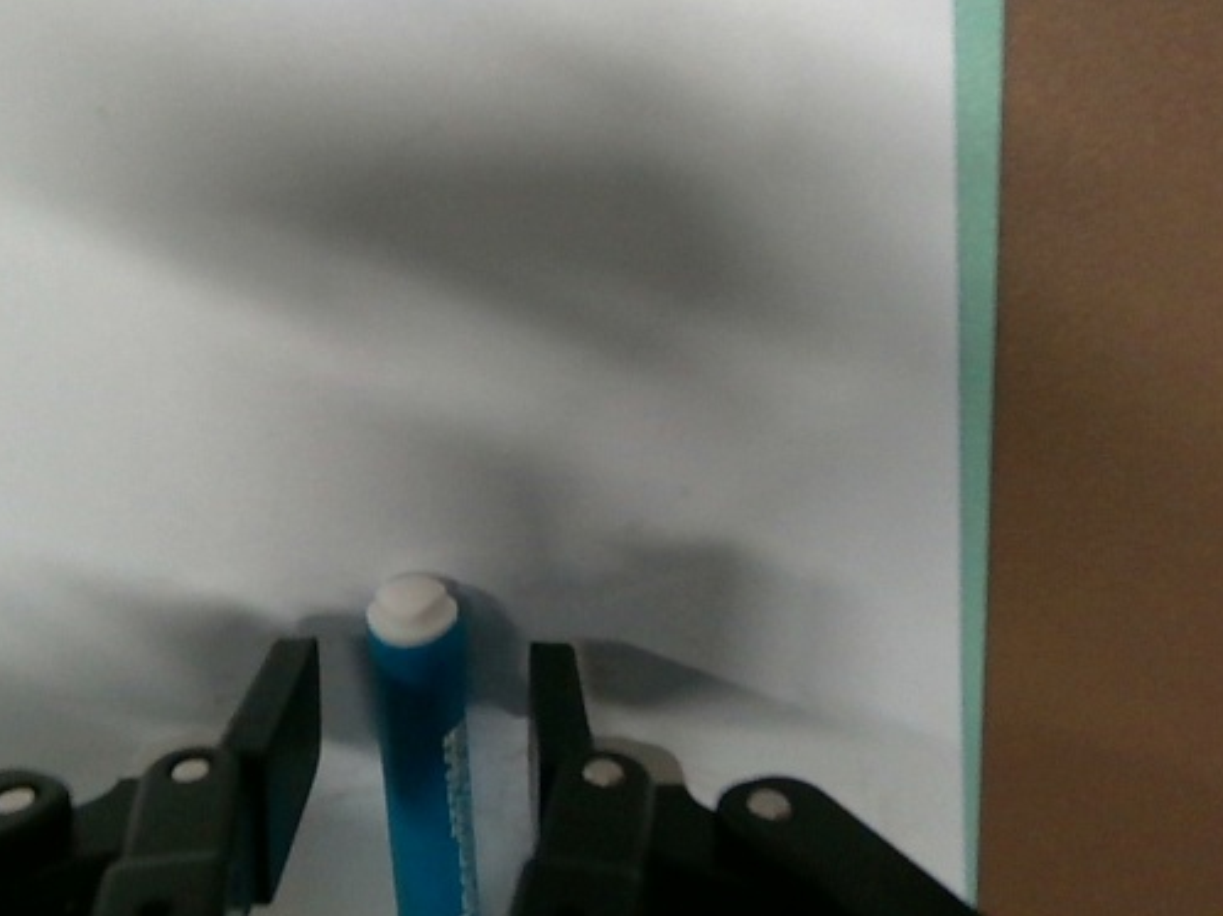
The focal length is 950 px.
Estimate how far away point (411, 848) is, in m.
0.164
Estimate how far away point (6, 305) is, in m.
0.155
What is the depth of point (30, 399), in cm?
15.9
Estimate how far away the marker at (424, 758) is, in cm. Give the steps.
Actual size ~ 1.4 cm
Endpoints: (383, 760), (468, 756)
Apparent size = sqrt((468 - 383)**2 + (760 - 756)**2) = 85 px
Depth = focal length * actual size / apparent size = 950 * 1.4 / 85 = 15.6 cm
